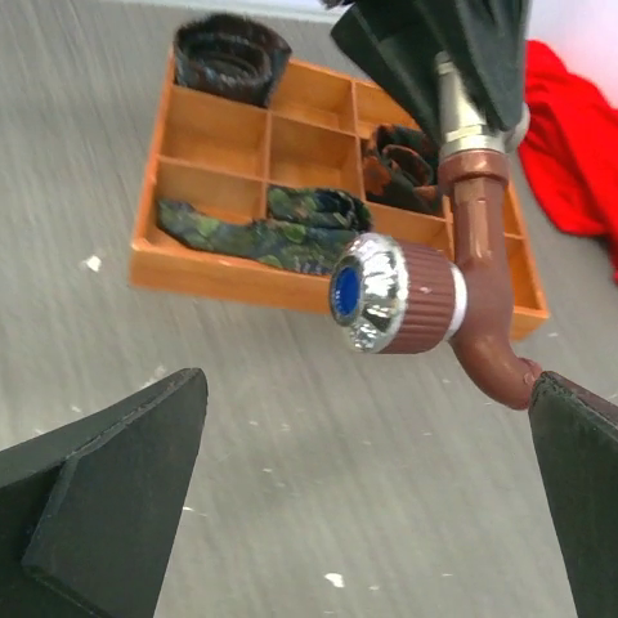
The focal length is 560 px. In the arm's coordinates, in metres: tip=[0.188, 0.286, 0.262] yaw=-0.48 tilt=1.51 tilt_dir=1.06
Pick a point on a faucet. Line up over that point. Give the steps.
Faucet: at (479, 291)
Spot straight below the gripper: (205, 568)
Gap right in the image ≈ 0.046 m
Gap up in the image ≈ 0.049 m
Image right, in the arm's axes = (cos(yaw), sin(yaw)) = (cos(-0.48), sin(-0.48)) = (0.887, -0.462)
Image up, in the arm's axes = (-sin(yaw), cos(yaw)) = (0.462, 0.887)
Move = gap right × image right + gap up × image up = 0.046 × (0.887, -0.462) + 0.049 × (0.462, 0.887) = (0.063, 0.022) m
New position = tip + move = (0.188, 0.286) + (0.063, 0.022) = (0.251, 0.308) m
Length of the move = √(0.063² + 0.022²) = 0.067 m
Lined up already (within 0.02 m)? 0.067 ≥ 0.02, so no
